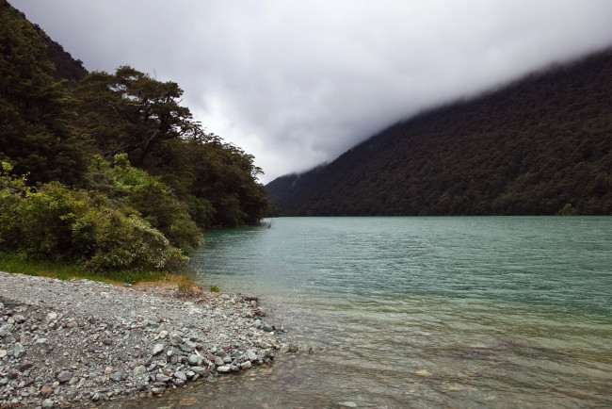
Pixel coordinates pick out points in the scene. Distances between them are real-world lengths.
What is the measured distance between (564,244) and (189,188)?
191 feet

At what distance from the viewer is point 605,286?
62.3 ft

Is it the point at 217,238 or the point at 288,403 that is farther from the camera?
the point at 217,238

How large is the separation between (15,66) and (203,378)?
26825mm

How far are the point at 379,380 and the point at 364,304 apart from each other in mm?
7140

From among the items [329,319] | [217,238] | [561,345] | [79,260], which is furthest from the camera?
[217,238]

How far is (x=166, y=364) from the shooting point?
827 centimetres

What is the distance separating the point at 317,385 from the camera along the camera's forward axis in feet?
26.6

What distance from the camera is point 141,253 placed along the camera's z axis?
17922mm

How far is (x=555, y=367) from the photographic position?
9.10 meters

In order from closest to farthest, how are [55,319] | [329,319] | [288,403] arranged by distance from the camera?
[288,403] < [55,319] < [329,319]

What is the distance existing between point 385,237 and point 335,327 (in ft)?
148

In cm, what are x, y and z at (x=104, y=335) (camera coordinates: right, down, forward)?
(-476, 310, 877)

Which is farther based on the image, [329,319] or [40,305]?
[329,319]

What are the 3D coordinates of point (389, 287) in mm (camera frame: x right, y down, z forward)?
(4330, 4330, 19344)

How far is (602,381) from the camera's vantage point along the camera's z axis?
27.4ft

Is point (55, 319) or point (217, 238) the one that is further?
point (217, 238)

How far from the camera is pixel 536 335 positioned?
37.7 feet

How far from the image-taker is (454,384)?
8195 mm

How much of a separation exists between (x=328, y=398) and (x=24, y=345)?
6483 millimetres

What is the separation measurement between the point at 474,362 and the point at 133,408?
7.86 m

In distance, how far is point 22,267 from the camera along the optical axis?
48.2 feet

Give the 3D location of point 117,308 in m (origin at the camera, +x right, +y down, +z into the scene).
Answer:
(-5.32, 2.93, 10.49)
